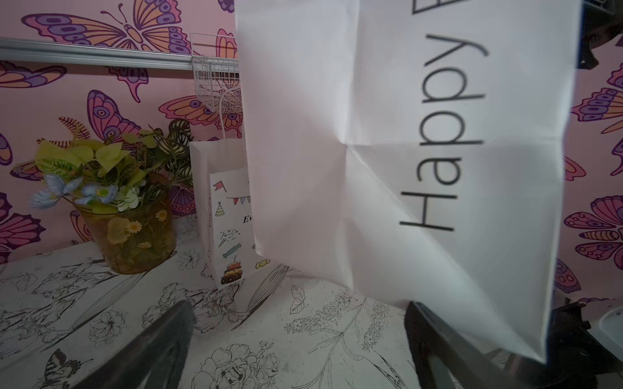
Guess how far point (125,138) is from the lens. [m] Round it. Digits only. 0.49
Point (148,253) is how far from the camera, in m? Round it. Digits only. 0.48
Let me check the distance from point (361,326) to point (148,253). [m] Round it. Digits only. 0.47
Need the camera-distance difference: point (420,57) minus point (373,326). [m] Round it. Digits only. -0.36
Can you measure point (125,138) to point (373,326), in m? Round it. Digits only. 0.66
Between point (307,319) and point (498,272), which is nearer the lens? point (498,272)
